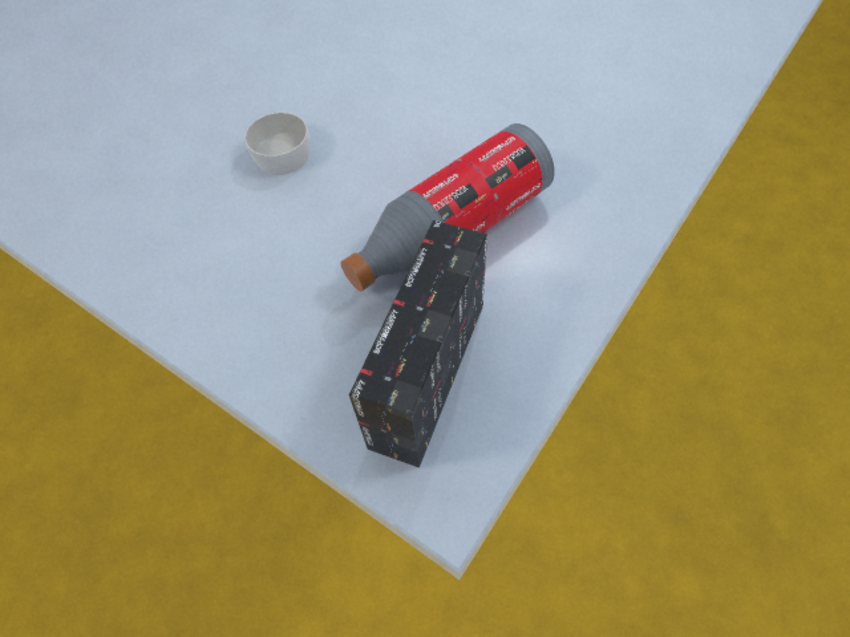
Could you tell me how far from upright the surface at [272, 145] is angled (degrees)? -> ~90 degrees
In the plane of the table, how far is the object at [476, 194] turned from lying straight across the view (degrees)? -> ~40 degrees
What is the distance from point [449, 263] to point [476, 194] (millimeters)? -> ~108 mm
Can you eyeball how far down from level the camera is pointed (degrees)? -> ~58 degrees
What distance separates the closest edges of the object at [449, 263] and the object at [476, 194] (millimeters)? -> ~10 mm
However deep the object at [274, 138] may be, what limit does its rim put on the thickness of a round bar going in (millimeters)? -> ~59 mm
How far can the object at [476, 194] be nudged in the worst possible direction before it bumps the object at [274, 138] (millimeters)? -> ~127 mm
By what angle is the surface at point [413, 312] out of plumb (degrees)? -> ~90 degrees
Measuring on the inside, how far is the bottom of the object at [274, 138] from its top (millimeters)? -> ~24 mm
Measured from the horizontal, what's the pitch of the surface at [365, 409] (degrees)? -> ~90 degrees
